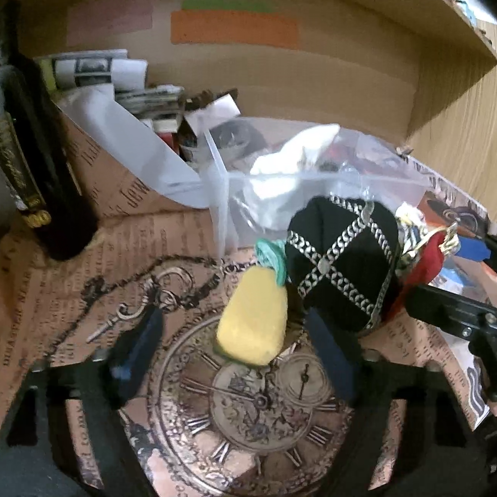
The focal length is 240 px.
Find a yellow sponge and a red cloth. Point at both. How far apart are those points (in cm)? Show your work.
Yellow sponge: at (253, 321), depth ≈ 12.1 cm
Red cloth: at (429, 264), depth ≈ 9.7 cm
Gap across the image ≈ 10.3 cm
Depth gap = 12.1 − 9.7 = 2.4 cm
Distance = √(gap across the image² + depth gap²) = √(10.3² + 2.4²) = 10.6 cm
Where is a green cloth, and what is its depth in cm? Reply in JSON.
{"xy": [270, 252], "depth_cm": 15.1}
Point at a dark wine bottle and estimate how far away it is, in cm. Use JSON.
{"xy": [70, 221], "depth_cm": 19.0}
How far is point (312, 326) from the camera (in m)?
0.102
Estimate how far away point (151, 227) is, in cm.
22.3
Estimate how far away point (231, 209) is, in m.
0.165
